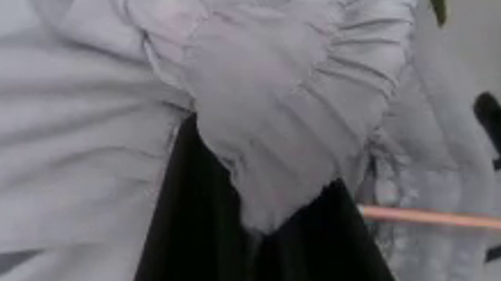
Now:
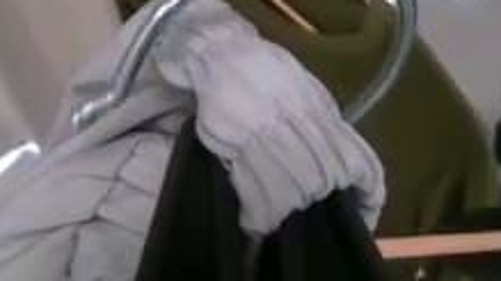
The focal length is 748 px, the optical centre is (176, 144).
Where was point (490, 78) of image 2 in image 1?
out of view
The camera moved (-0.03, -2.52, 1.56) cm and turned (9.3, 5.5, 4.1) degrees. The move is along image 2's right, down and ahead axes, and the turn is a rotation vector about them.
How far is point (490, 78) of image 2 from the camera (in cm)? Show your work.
Match in image 1: out of view, so can't triangulate
Depth by eye ≈ 154.2 cm
